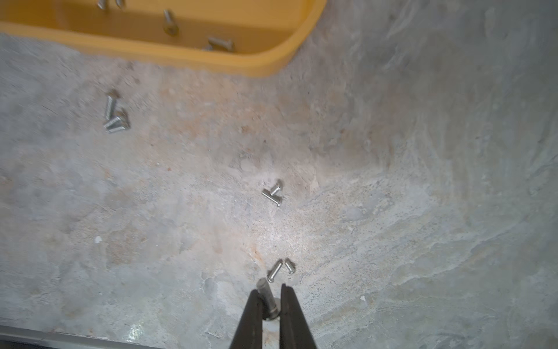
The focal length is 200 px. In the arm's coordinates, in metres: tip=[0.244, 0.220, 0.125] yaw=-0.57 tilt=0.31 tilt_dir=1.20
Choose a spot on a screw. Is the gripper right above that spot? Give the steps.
Screw: at (277, 265)
Spot straight below the gripper: (278, 217)
Offset right in the picture ≈ -0.001 m
Offset up in the picture ≈ -0.050 m
Picture right, in the arm's axes = (cos(yaw), sin(yaw)) = (cos(-0.57), sin(-0.57)) = (0.842, -0.540)
Picture up, in the arm's axes = (-sin(yaw), cos(yaw)) = (0.540, 0.842)
Move = offset right × picture right + offset up × picture up = -0.001 × (0.842, -0.540) + (-0.050) × (0.540, 0.842) = (-0.028, -0.042) m
Target = tip + move = (0.244, 0.220) + (-0.028, -0.042) = (0.216, 0.178) m
Distance to move = √((-0.028)² + (-0.042)²) = 0.050 m
Lined up (within 0.02 m)? 0.050 ≥ 0.02, so no
